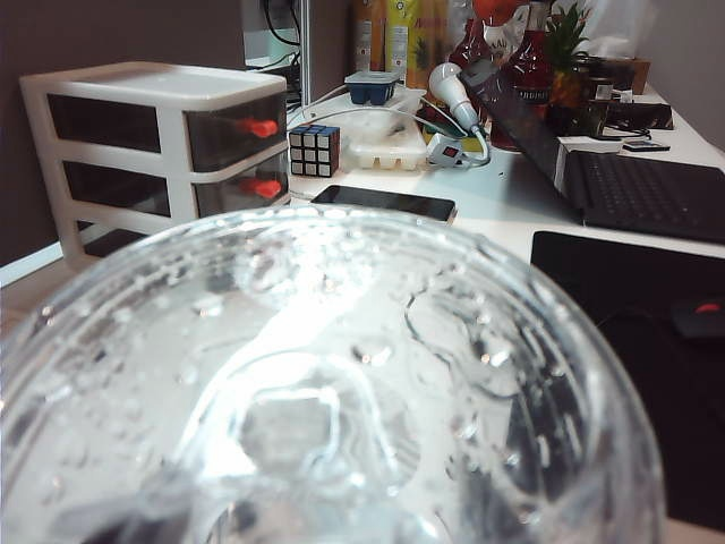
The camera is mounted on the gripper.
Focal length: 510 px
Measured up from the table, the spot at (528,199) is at 0mm.
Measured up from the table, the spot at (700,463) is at 31mm.
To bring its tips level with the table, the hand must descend 168mm.
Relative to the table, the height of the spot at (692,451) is 30mm.
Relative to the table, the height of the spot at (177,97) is 160mm.
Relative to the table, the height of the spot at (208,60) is 135mm.
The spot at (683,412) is 28mm above the table.
